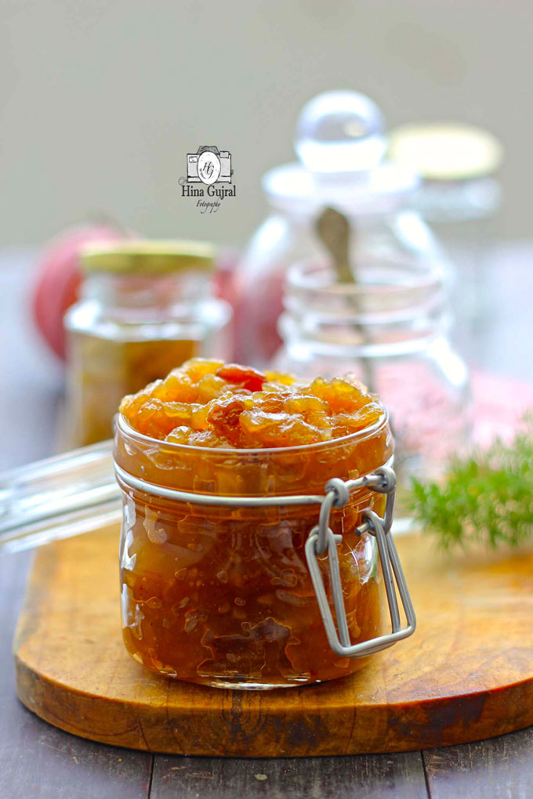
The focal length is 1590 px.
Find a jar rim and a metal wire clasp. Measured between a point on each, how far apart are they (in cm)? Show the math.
Jar rim: at (256, 450), depth ≈ 48.0 cm
Metal wire clasp: at (386, 558), depth ≈ 50.4 cm
Offset in the image plane ≈ 5.4 cm
Depth offset = 50.4 - 48.0 = 2.4 cm
Total distance = √(offset in the image plane² + depth offset²) = √(5.4² + 2.4²) = 5.9 cm
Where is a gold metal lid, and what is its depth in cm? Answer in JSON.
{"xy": [147, 256], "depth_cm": 69.8}
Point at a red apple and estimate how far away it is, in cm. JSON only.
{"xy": [64, 278], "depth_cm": 79.0}
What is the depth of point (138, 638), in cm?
50.1
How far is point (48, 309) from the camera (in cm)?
79.6
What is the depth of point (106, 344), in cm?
69.1
